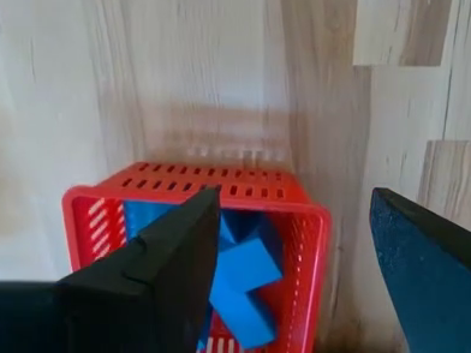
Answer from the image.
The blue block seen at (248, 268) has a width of 1.4 inches.
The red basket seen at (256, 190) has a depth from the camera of 7.4 inches.
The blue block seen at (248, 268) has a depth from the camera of 8.2 inches.
